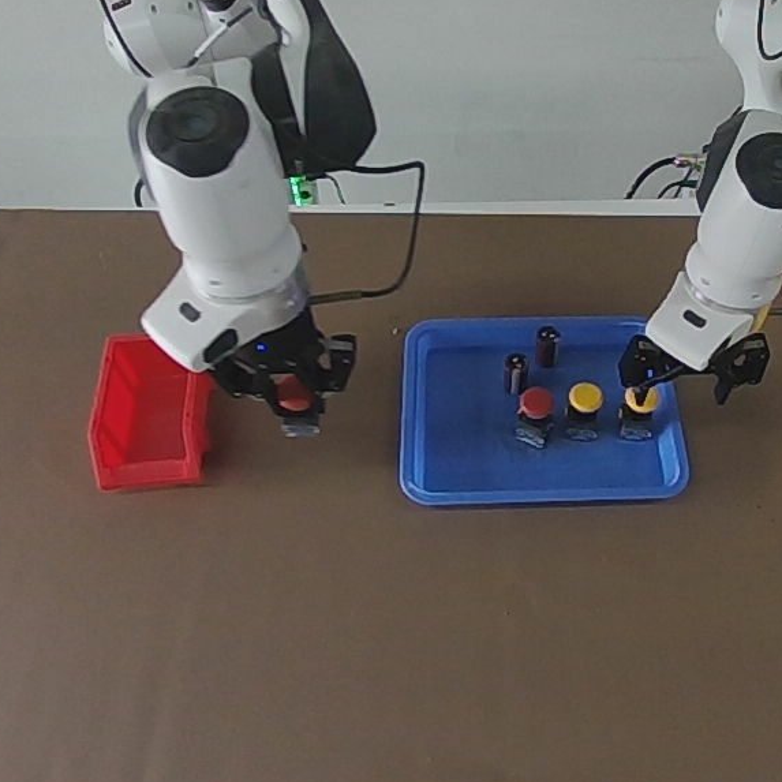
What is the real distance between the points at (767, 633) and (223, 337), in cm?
62.7
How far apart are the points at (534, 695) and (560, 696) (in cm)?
2.6
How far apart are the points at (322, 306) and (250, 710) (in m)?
0.52
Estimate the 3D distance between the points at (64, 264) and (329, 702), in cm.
73.4
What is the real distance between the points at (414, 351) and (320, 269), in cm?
21.7
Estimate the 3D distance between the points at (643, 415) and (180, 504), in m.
0.55
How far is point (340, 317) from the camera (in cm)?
112.4
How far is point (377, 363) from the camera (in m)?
1.08
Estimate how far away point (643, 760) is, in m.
0.81
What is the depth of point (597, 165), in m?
2.00
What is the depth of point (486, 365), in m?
1.08
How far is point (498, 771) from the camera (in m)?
0.80
